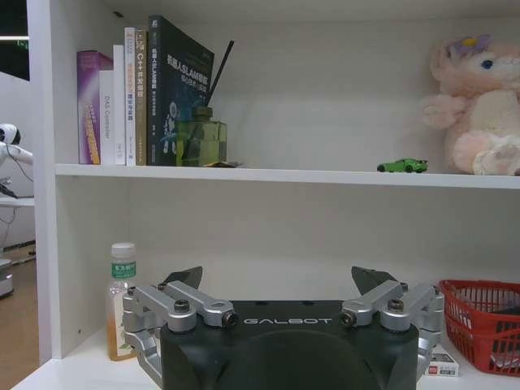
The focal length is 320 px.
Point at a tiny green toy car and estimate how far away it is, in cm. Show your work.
Location: (403, 166)
Opposite edges: (378, 165), (427, 165)
Size in the image = 427 - 378 = 49 px
Physical size: about 7.9 cm
Depth = focal length * physical size / size in the image = 320 * 7.9 / 49 = 51.6 cm
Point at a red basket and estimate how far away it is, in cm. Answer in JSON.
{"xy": [483, 321], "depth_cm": 54.1}
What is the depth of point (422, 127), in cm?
68.3
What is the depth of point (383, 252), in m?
0.717
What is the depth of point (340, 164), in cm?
71.0
